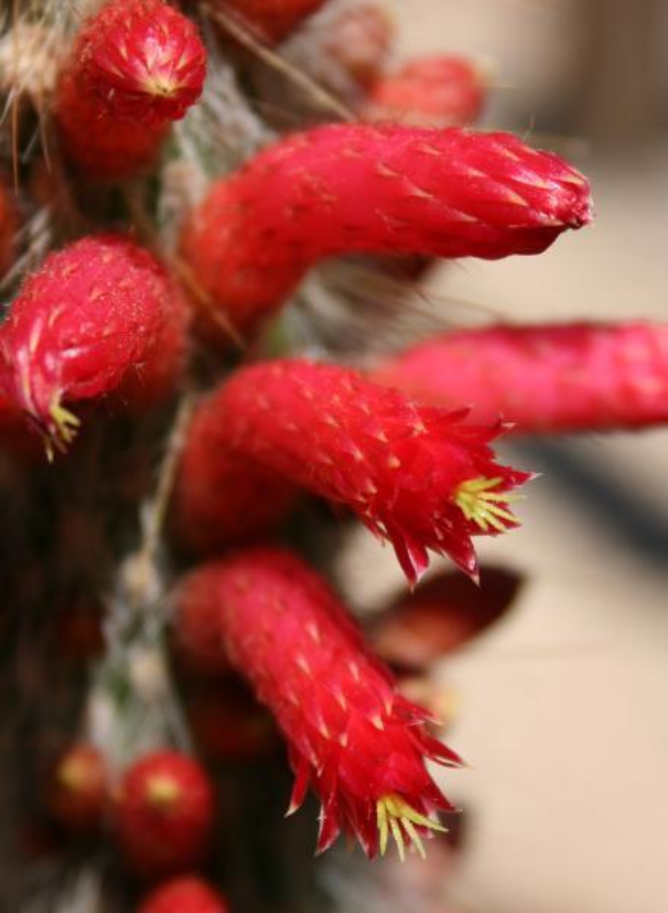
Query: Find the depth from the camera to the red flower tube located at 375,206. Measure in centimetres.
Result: 21.2 centimetres.
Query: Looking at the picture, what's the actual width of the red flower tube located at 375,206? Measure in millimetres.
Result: 12 millimetres.
